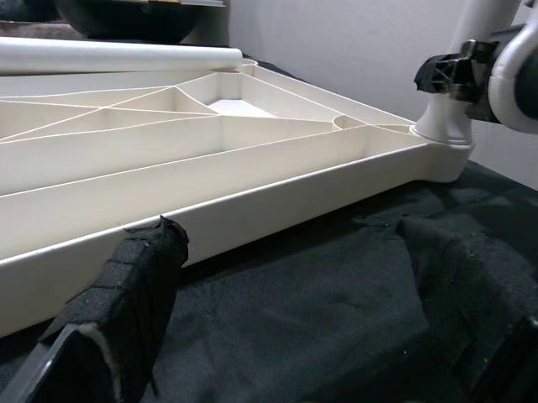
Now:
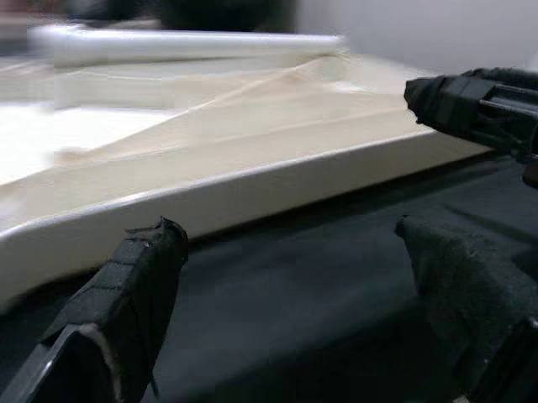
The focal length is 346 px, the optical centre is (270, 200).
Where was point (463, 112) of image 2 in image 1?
moved
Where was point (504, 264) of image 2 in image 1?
on the gripper
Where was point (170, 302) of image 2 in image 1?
on the gripper
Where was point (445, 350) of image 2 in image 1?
on the gripper
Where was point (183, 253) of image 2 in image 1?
on the gripper
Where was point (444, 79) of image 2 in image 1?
moved
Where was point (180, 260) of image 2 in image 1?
on the gripper
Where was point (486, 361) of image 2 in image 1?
on the gripper
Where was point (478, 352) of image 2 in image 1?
on the gripper
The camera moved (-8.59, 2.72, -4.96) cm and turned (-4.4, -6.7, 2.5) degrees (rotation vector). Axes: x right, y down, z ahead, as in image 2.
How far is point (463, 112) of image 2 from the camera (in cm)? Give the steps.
Match in image 1: it moved, so can't triangulate
Depth ≈ 15.8 cm
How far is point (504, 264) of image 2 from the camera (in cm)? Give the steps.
Match in image 1: it moves with the camera, so can't triangulate
Depth ≈ 6.9 cm
